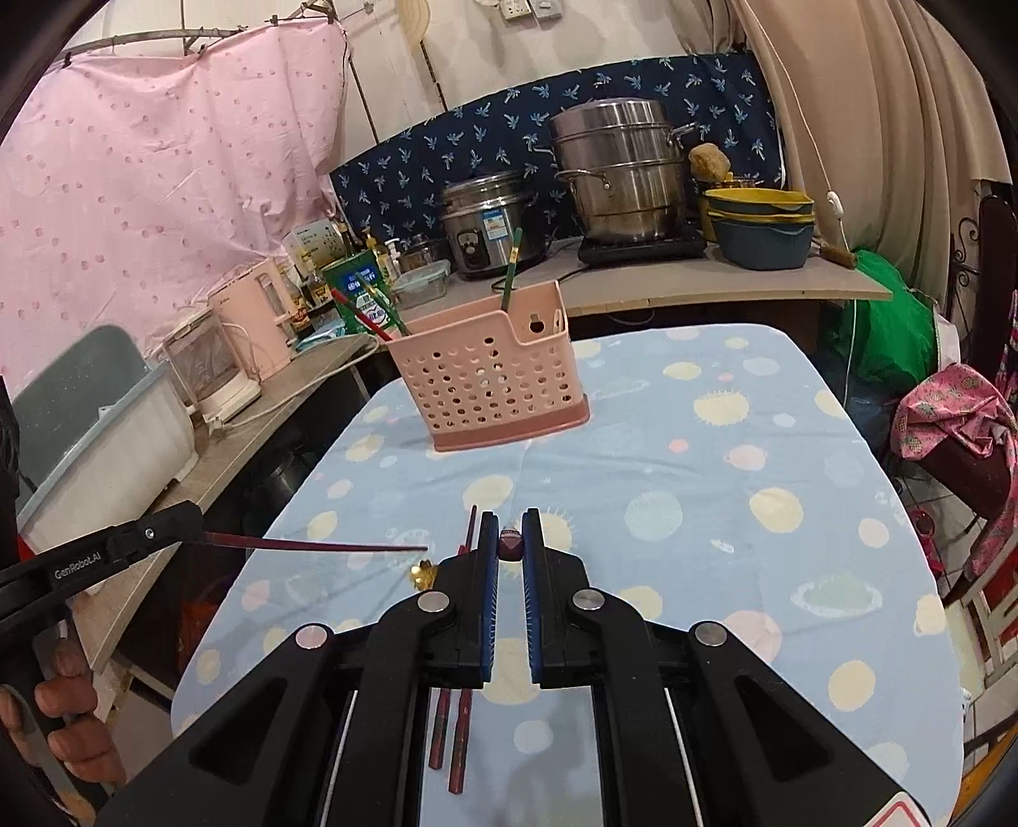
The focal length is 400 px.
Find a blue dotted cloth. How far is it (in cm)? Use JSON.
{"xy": [719, 486], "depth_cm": 29.3}
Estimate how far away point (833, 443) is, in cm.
28.0
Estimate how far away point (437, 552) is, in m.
0.34
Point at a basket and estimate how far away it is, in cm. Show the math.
Pixel: (489, 377)
Opposite edges: (411, 393), (572, 350)
Span in the image = sqrt((572 - 411)**2 + (393 - 350)**2) = 167 px
Real span ~ 18.0 cm
Depth = focal length * real span / span in the image = 400 * 18.0 / 167 = 43.1 cm
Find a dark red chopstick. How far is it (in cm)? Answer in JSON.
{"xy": [436, 756], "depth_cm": 17.9}
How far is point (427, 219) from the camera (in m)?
1.19
